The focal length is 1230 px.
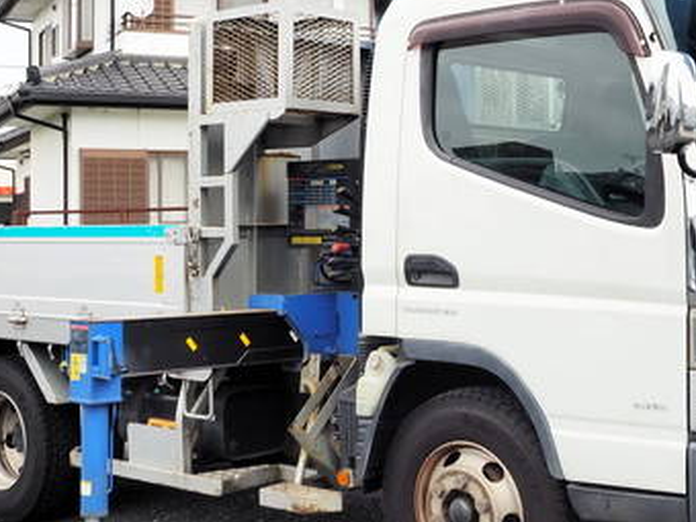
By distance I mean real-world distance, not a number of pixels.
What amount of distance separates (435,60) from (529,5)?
0.54m

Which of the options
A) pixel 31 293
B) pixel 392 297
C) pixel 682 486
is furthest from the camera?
pixel 31 293

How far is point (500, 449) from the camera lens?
475 cm

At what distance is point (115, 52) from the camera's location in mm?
18801

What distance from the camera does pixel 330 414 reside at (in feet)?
18.8

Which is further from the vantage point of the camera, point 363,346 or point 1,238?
point 1,238

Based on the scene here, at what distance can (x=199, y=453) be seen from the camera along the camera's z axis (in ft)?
19.6

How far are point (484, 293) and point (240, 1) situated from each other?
15.5m

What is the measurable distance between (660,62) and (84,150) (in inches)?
585

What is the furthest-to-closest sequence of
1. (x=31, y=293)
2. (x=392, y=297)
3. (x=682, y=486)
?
(x=31, y=293) > (x=392, y=297) > (x=682, y=486)

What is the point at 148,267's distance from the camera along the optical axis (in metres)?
6.13

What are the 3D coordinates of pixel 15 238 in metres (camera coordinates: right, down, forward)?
(-1.81, -0.13, 6.93)

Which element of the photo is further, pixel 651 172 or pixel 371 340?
pixel 371 340

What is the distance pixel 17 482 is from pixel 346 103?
293cm

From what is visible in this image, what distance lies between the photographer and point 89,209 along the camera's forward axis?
18.5 metres

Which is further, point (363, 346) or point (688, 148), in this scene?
point (363, 346)

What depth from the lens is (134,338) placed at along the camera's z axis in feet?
18.2

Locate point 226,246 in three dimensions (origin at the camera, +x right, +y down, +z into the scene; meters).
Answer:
(-0.57, -0.07, 5.92)

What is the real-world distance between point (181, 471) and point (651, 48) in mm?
3020

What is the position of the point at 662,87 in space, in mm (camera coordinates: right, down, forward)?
(1039, -575, 3968)

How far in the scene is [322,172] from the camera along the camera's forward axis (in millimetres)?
5844

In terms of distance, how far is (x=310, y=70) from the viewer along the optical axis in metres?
5.82

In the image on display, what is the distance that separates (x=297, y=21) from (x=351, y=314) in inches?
54.9
